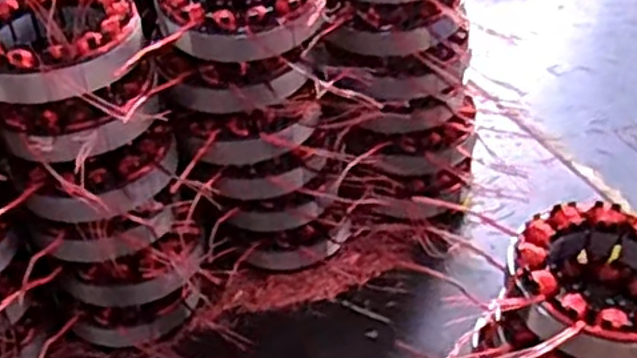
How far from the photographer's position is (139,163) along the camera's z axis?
39.4cm

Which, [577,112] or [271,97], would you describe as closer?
[271,97]

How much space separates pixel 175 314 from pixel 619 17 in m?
0.509

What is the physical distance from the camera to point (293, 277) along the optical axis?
1.653 feet

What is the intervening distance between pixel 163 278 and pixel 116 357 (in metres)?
0.059

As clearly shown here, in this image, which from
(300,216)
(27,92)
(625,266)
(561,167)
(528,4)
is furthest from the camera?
(528,4)

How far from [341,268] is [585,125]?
0.232m

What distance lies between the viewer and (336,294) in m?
0.493

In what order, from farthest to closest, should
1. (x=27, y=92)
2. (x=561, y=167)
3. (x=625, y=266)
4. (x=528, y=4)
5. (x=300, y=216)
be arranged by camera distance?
1. (x=528, y=4)
2. (x=561, y=167)
3. (x=300, y=216)
4. (x=625, y=266)
5. (x=27, y=92)

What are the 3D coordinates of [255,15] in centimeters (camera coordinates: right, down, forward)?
(-3.1, -7.9, 38.3)

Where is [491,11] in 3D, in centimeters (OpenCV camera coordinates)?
(16.1, -15.8, 76.6)

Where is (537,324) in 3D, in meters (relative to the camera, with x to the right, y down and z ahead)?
(0.099, 0.066, 0.374)

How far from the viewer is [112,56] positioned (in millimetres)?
376

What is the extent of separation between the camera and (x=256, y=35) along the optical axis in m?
0.382

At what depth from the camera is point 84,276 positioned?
42.4 centimetres

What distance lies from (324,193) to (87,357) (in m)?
0.167

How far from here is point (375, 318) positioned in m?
0.476

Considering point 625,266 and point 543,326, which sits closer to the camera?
point 543,326

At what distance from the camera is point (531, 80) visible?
2.146ft

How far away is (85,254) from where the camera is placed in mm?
413

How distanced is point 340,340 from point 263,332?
4.6 cm

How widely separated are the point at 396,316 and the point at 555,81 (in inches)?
11.07

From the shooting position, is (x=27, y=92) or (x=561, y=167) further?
(x=561, y=167)
